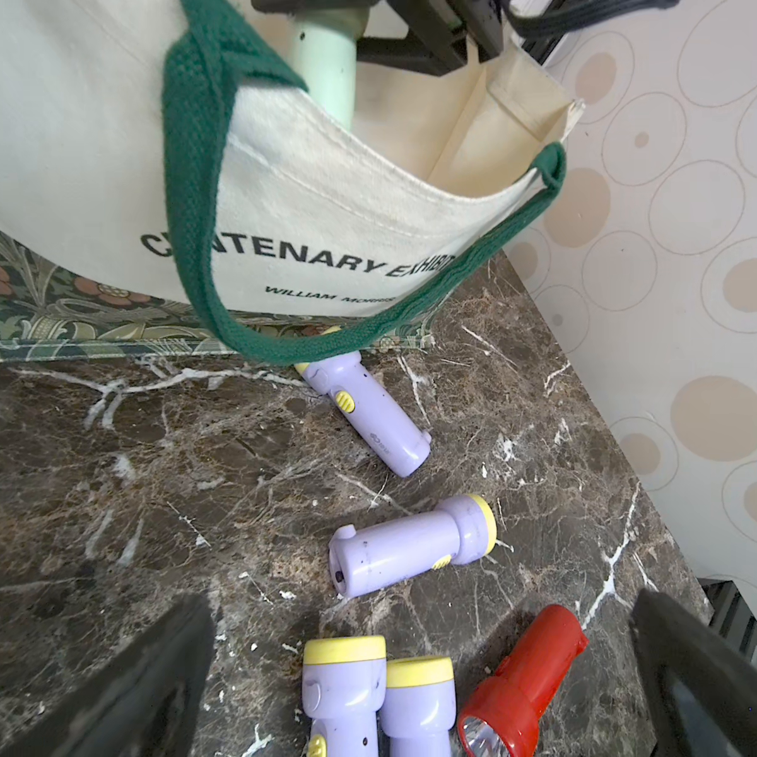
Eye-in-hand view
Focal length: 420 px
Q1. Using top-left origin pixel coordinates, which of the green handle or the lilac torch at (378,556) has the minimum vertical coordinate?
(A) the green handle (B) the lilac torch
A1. A

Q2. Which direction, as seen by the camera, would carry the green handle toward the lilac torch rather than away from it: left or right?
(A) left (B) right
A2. B

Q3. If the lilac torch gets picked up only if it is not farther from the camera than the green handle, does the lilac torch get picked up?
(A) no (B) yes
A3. A

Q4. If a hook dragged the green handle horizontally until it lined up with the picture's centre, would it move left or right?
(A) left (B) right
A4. B

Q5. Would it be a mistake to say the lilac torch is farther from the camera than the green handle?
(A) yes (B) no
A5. B

